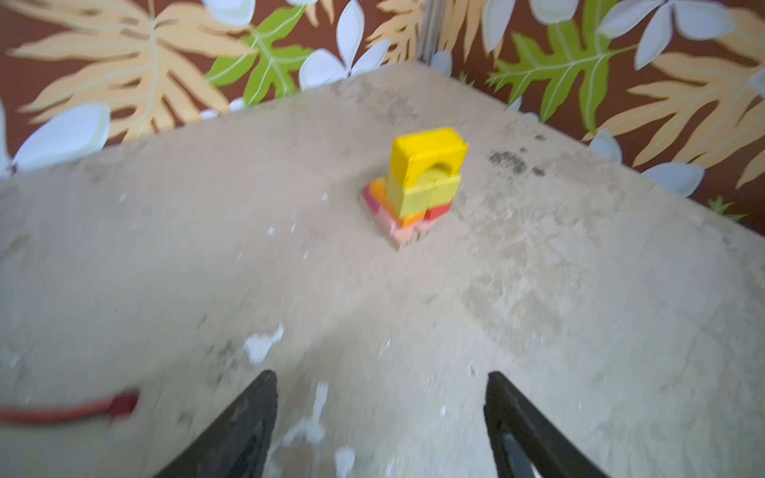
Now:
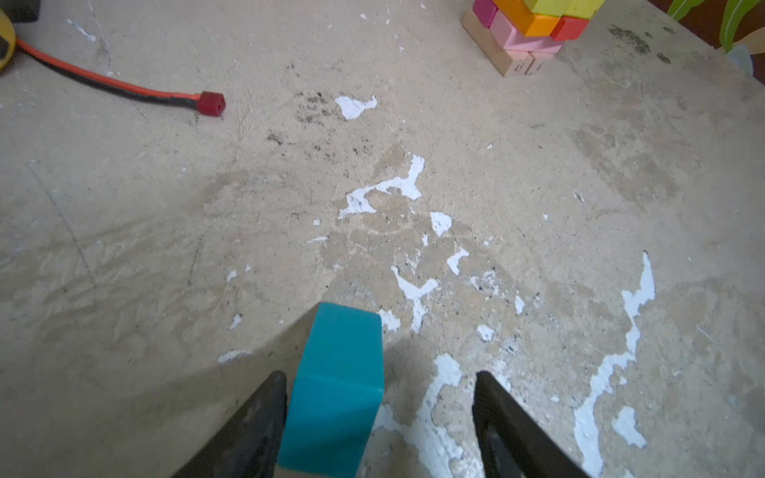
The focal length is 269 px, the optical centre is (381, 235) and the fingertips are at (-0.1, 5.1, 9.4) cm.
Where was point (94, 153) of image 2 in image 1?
out of view
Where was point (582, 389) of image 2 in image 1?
out of view
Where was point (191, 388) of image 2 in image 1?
out of view
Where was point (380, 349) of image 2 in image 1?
out of view
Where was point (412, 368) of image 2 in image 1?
out of view
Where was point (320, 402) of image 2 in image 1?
out of view
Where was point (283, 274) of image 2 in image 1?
out of view
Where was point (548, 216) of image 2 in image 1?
[445, 408]
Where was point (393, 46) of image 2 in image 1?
[298, 255]
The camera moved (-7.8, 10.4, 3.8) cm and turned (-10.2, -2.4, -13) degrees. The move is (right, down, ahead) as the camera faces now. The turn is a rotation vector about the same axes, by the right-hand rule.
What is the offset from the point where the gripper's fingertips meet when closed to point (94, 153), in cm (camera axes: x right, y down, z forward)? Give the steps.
Same point in image 1: out of view, so can't triangulate
Estimated depth ≈ 13.6 cm
Right of the camera ≈ -14.6 cm
Down from the camera ≈ -3.9 cm
From the fingertips = (right, down, depth) - fingertips = (-14.6, -3.9, 13.6) - (-0.1, 5.1, 9.4) = (-14.5, -9.0, 4.2) cm
Between the fingers? no
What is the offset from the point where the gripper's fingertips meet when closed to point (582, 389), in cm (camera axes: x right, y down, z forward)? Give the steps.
Same point in image 1: out of view, so can't triangulate
Estimated depth ≈ 13.2 cm
Right of the camera ≈ 9.9 cm
Down from the camera ≈ 7.1 cm
From the fingertips = (right, down, depth) - fingertips = (9.9, 7.1, 13.2) - (-0.1, 5.1, 9.4) = (10.0, 2.0, 3.8) cm
Between the fingers? no
